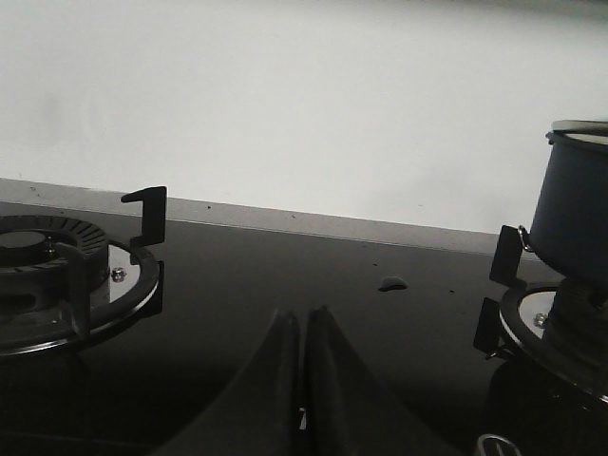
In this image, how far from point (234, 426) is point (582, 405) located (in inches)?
11.17

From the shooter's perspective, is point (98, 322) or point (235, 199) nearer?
point (98, 322)

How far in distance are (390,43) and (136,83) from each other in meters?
0.291

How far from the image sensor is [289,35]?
0.525 metres

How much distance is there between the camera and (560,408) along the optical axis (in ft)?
0.875

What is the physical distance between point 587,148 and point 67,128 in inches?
20.47

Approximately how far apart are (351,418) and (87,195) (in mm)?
547

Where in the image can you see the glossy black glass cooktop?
(285,275)

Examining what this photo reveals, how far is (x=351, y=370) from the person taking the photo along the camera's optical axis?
77mm

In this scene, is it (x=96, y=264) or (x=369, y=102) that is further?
(x=369, y=102)

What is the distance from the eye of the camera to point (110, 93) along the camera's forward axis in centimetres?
53.7

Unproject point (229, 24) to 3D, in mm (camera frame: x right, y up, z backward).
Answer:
(-83, 204, -520)

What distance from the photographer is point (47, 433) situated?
0.215 m

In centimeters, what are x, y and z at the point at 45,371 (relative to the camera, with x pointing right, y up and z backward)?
(-14.0, -8.8, -25.5)

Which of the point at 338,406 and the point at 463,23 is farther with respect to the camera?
the point at 463,23

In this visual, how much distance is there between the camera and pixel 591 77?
54.0 cm

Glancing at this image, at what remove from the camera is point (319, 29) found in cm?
52.4

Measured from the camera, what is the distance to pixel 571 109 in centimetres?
54.9
